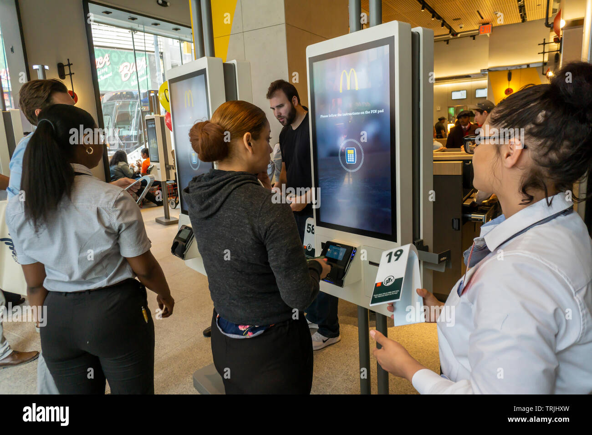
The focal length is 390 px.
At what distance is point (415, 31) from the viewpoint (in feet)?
5.15

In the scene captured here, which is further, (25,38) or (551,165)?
(25,38)

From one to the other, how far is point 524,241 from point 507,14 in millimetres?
12977

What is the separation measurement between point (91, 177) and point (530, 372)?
1499mm

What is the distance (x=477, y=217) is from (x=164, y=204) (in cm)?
631

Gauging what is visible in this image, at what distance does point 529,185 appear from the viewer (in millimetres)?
844

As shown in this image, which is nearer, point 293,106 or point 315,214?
point 315,214

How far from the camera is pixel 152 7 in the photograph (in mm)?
8992

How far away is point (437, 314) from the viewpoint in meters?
1.25

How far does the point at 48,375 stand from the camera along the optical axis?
1771 mm

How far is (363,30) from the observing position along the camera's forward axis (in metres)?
1.63

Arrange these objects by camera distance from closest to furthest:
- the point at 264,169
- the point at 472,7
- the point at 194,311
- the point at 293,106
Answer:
the point at 264,169 < the point at 293,106 < the point at 194,311 < the point at 472,7

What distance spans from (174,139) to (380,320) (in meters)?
2.07

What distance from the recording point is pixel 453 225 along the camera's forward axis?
130 inches

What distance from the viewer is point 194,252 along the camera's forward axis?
2822mm

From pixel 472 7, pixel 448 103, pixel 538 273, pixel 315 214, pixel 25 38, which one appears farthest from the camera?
pixel 448 103

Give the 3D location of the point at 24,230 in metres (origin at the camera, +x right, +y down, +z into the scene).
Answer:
(-0.98, 0.05, 1.43)

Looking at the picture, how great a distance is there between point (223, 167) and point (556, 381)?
108 cm

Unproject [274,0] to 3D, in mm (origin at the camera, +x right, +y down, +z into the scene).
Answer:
(-248, -2545, 4621)

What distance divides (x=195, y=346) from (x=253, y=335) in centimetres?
201

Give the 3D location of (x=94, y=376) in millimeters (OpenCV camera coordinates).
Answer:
(-799, 635, 1566)

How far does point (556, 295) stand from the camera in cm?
69

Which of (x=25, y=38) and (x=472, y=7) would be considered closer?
(x=25, y=38)
